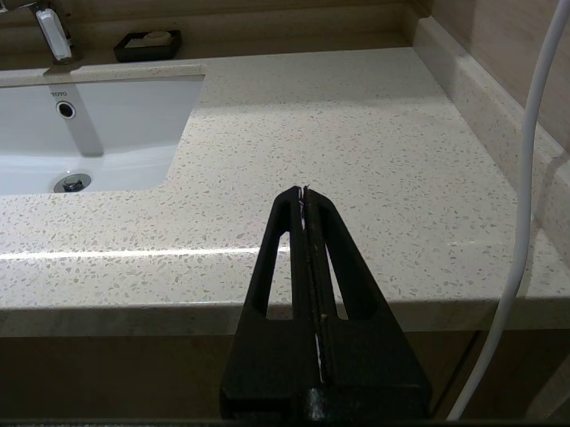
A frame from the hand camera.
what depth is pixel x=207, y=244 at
26.6 cm

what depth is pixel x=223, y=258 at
25.5 cm

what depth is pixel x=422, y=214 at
27.3 cm

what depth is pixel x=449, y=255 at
24.4 cm

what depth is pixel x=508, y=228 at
25.6 cm

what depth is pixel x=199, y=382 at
30.9 cm

